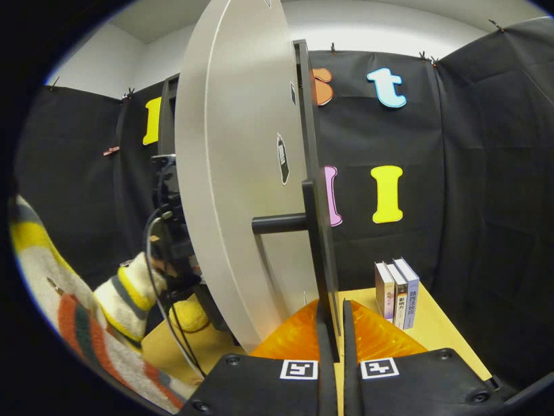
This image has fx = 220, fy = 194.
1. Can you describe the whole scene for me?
A large pale panel with a black bar handle stands upright in the middle of a fisheye view, with a gripper carrying black-and-white square markers below it. Behind it, black fabric hung with colourful letters covers the walls, and a few books stand on a yellow surface to the right. On the left, someone in a striped fuzzy sleeve is near some dark equipment and cables.
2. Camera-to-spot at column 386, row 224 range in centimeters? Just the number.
26.0
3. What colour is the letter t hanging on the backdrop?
The letter t is light blue.
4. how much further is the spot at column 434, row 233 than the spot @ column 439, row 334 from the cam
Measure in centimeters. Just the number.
12.6
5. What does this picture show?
A gripper's dark jaws reach toward a large pale panel with a black handle, in front of a black curtain decorated with colourful letters.
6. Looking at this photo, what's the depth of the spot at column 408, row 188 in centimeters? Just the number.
24.4
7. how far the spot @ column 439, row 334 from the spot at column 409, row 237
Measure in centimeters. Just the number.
16.7
